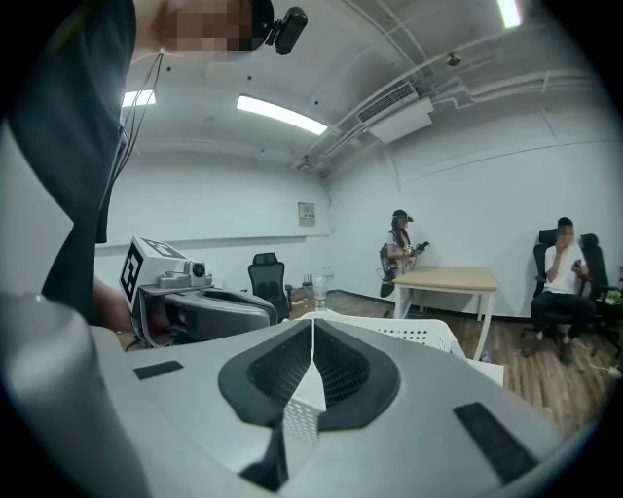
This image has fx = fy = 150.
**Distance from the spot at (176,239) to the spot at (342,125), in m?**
A string stretched from the spot at (342,125) to the spot at (176,239) would measure 3.39m.

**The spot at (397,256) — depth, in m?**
The spot at (397,256) is at a depth of 1.73m.

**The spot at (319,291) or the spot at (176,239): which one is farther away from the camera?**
Of the spot at (319,291) and the spot at (176,239), the more remote from the camera is the spot at (176,239).

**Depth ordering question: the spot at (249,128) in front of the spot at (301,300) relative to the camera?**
yes

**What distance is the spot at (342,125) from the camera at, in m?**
The depth at the spot at (342,125) is 2.13m.

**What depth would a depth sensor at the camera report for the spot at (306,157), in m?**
Looking through the camera, the spot at (306,157) is about 2.48m away.

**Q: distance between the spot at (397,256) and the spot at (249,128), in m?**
A straight line from the spot at (397,256) to the spot at (249,128) would be 3.05m long.

